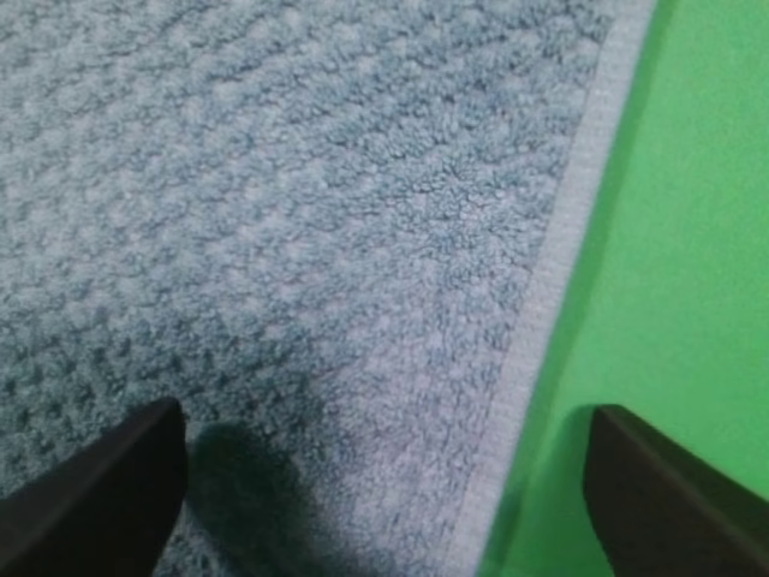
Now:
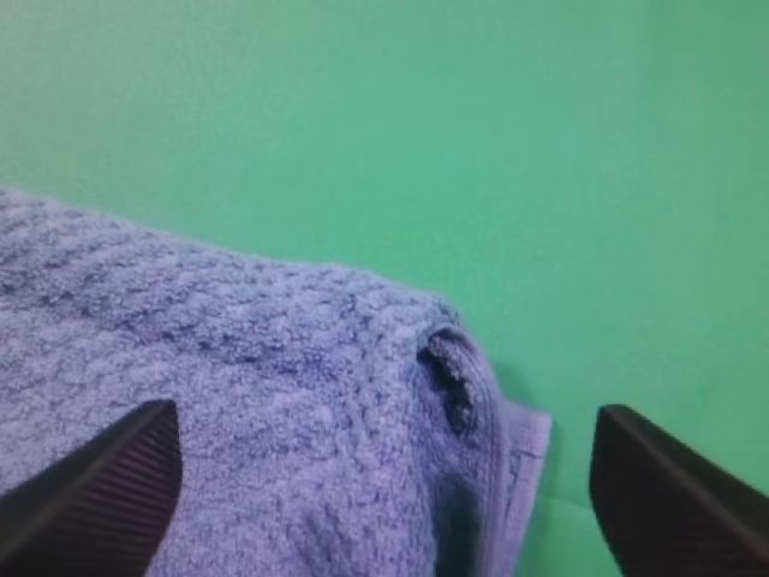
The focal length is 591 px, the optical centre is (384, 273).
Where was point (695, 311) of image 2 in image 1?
out of view
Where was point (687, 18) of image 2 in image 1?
out of view
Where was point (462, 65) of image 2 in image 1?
out of view
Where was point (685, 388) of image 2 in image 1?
out of view
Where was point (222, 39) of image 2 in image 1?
out of view
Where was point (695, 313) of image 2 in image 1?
out of view
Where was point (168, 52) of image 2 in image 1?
out of view
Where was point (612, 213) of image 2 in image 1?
out of view
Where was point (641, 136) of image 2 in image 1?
out of view
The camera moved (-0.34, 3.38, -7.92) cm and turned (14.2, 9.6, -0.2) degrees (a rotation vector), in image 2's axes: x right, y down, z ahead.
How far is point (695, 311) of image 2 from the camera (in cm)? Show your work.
In image 1: out of view, so can't triangulate
Depth by eye ≈ 19.9 cm
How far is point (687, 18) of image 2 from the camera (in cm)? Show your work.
In image 1: out of view, so can't triangulate
Depth by eye ≈ 21.5 cm
